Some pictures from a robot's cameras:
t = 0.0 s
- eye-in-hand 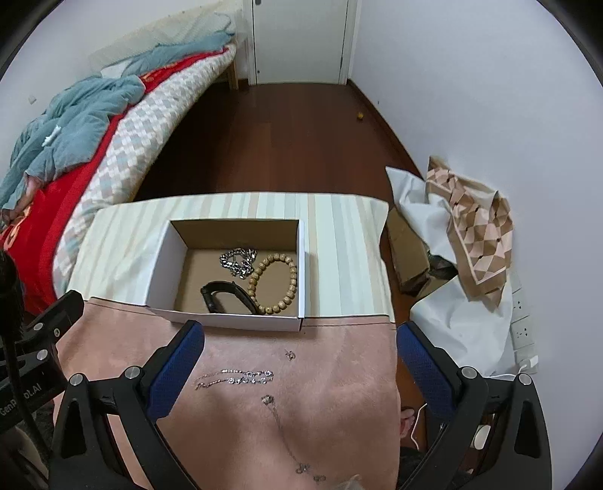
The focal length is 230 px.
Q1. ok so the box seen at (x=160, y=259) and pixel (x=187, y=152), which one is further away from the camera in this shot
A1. pixel (x=187, y=152)

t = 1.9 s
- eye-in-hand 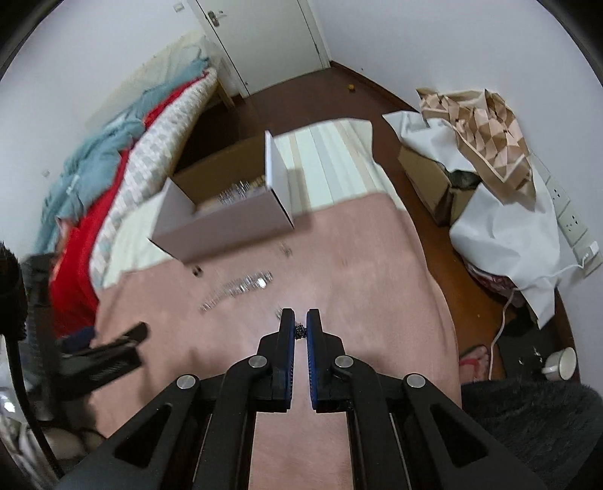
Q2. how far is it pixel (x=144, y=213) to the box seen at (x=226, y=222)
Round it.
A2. 34 cm

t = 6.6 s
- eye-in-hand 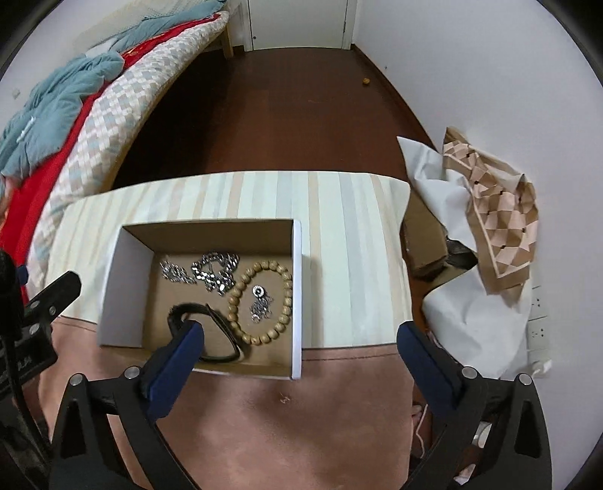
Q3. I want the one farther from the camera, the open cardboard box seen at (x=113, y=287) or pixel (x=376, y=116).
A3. pixel (x=376, y=116)

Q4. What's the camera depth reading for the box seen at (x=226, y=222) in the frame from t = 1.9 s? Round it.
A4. 26 cm

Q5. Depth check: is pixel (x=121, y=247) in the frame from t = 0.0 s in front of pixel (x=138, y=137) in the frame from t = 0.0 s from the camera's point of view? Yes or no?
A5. yes

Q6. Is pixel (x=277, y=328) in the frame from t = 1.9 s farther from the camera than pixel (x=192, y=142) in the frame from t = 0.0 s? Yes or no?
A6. no

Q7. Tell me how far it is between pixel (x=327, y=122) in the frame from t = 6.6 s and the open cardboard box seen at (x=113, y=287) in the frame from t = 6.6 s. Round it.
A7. 110 cm

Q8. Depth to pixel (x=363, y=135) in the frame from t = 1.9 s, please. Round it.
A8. 38 cm

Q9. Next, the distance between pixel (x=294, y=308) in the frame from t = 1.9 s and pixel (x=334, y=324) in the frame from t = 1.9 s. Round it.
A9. 4 cm

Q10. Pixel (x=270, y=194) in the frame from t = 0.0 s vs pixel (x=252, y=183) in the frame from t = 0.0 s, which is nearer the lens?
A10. pixel (x=270, y=194) in the frame from t = 0.0 s

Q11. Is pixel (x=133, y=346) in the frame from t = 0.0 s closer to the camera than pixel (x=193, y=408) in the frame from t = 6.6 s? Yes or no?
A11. no

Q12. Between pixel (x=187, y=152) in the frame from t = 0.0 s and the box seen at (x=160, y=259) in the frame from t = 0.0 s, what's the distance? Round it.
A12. 121 cm

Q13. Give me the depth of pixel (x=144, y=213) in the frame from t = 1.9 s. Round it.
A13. 45 cm

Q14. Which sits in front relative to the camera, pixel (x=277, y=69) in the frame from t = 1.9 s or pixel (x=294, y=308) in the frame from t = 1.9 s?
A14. pixel (x=294, y=308) in the frame from t = 1.9 s

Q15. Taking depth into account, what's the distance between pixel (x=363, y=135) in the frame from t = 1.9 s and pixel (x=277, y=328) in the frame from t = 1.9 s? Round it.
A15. 36 cm

